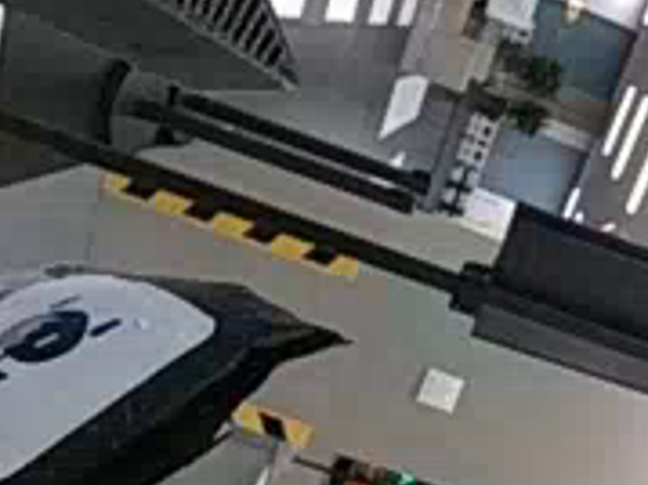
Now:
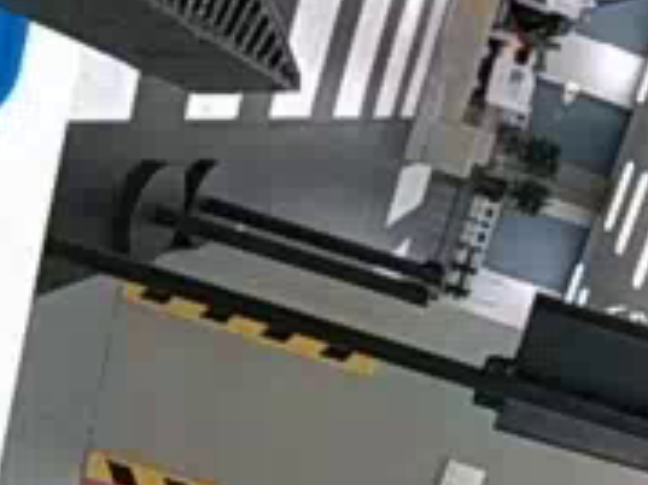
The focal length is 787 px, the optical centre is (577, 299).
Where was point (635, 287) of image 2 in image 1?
[629, 212]
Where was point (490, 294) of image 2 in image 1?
[485, 215]
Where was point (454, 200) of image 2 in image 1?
[451, 115]
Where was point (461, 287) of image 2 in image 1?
[456, 205]
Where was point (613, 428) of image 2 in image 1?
[587, 339]
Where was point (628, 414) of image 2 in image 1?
[602, 326]
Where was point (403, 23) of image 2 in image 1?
out of view
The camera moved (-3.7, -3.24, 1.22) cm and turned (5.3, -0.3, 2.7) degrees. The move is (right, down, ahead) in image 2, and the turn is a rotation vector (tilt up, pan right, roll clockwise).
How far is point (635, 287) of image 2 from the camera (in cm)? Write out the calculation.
Same point in image 1: (629, 212)
Lens distortion: small
With the camera's turn undone = (629, 212) rotated by (-5.3, 0.3, -2.7) degrees = (630, 283)
Disparity in x = 630 − 635 = -5 px, too small to triangulate
Depth ≈ 744.6 cm
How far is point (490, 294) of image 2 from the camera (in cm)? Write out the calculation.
Same point in image 1: (485, 215)
Lens distortion: small
With the camera's turn undone = (485, 215) rotated by (-5.3, 0.3, -2.7) degrees = (488, 292)
Disparity in x = 488 − 490 = -2 px, too small to triangulate
Depth ≈ 879.3 cm
